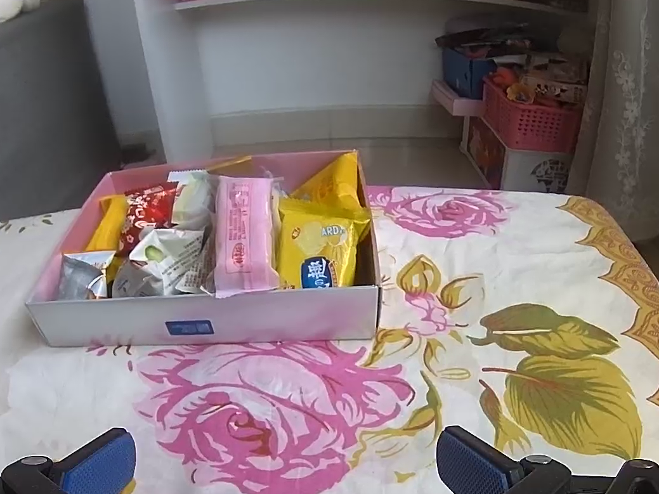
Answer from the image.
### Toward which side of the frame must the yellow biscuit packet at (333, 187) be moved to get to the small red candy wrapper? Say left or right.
left

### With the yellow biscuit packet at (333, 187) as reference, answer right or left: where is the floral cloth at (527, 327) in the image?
right

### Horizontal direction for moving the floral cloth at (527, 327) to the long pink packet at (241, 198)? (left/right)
left

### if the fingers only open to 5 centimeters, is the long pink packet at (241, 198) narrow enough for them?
yes

